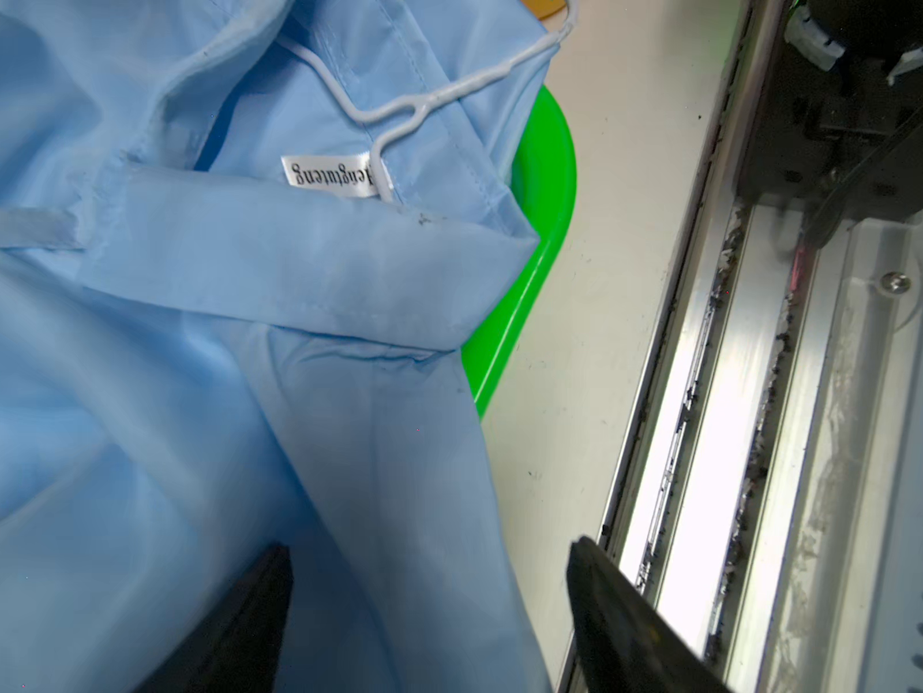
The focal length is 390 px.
Which side of the image would the bright green plastic tray at pixel (545, 169) move toward on its way to the light blue shirt at pixel (168, 379), the left or the right?
=> left
Does forward motion of 200 millimeters put the gripper's fingertips on the far side of the point level with the bright green plastic tray at pixel (545, 169)?
=> yes
Where is the light blue shirt at pixel (168, 379) vertically in the frame compared to the bright green plastic tray at pixel (545, 169), up or down?
=> down
